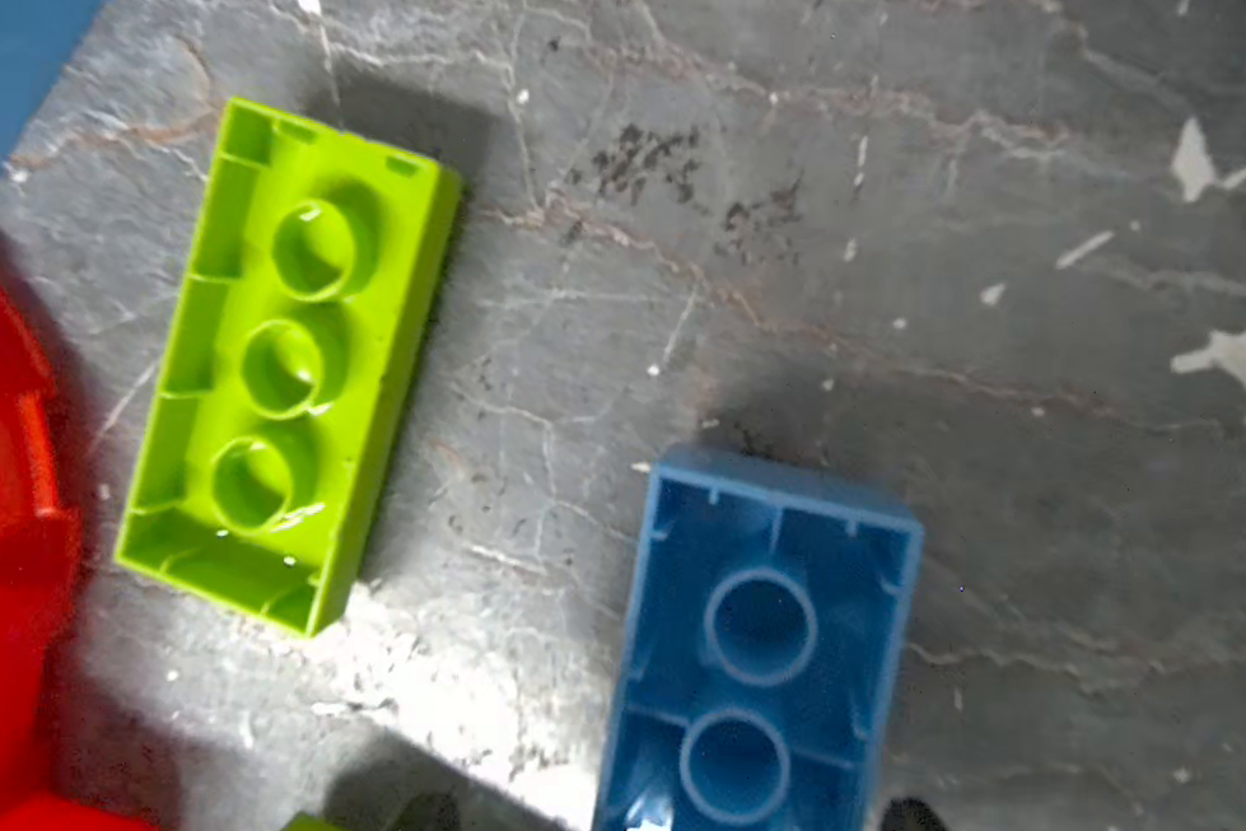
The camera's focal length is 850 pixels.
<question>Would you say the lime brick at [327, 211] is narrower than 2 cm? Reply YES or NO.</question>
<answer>NO</answer>
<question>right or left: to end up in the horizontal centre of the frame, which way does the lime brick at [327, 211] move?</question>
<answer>Right</answer>
